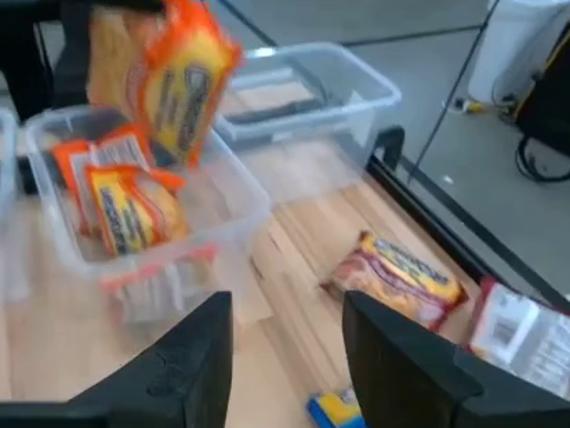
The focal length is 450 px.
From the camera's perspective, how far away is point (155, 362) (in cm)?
6.7

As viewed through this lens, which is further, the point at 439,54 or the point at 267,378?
the point at 439,54

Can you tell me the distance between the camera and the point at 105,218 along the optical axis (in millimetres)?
439

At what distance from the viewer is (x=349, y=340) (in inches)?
3.97

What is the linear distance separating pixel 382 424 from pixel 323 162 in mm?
548

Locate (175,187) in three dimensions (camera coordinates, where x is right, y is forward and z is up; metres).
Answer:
(-0.124, 0.500, 0.030)

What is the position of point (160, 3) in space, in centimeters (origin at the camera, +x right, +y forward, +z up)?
(-8.2, 29.1, 13.8)

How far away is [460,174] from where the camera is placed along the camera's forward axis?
217.7 cm

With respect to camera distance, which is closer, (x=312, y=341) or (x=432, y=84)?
(x=312, y=341)

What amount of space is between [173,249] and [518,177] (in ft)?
7.210

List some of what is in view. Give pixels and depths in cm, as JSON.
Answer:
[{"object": "bin", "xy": [242, 199], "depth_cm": 44.4}, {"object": "held packet", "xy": [174, 80], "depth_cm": 30.1}]

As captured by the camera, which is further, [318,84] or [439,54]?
[439,54]

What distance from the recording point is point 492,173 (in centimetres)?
221.0

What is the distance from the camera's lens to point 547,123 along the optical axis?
7.477ft

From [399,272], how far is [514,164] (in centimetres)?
204.1

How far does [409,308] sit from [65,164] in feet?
1.327

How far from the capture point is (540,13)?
2316 mm

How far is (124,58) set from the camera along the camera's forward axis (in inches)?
12.63
